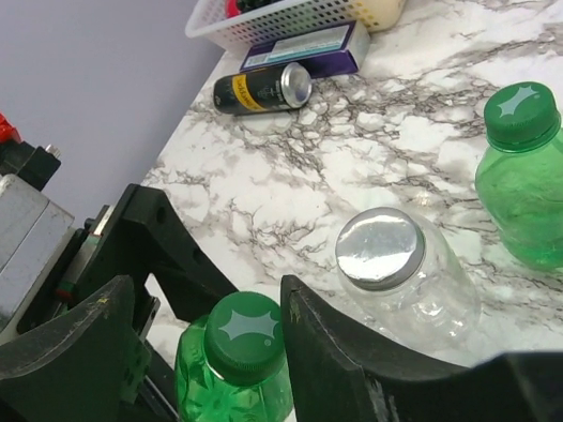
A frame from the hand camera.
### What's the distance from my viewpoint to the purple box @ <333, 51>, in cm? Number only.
50.9

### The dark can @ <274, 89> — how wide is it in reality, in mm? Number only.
55

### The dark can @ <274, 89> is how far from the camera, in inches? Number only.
21.1

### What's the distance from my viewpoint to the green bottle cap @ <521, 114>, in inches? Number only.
8.0

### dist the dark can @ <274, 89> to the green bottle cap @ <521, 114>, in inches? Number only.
14.4

